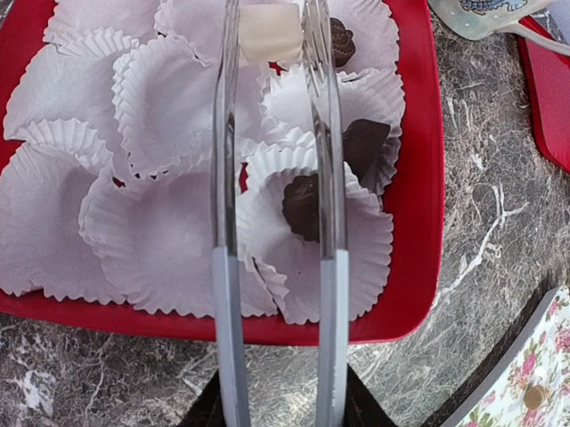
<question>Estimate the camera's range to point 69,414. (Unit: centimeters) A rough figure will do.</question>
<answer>12</answer>
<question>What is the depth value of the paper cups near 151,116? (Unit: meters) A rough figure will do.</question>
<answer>0.11</answer>
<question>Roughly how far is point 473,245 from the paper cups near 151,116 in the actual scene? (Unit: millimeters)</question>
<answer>207</answer>
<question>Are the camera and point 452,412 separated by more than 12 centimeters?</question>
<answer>yep</answer>
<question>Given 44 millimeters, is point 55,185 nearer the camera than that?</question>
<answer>nope</answer>
